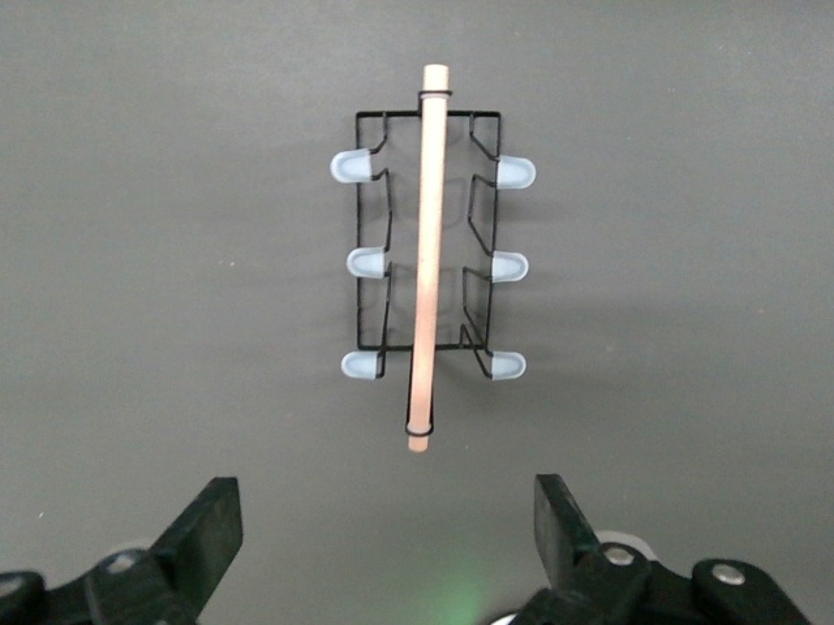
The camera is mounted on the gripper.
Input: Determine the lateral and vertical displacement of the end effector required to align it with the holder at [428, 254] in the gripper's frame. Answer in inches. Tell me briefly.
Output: Shift 0.6in to the right and 3.5in up.
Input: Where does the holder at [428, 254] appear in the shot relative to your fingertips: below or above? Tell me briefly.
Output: The holder at [428, 254] appears above the fingertips in the shot.
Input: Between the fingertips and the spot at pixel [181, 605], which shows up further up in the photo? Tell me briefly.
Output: The fingertips are further up in the photo.
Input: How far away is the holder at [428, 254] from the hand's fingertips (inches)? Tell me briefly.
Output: It measures 7.4in.
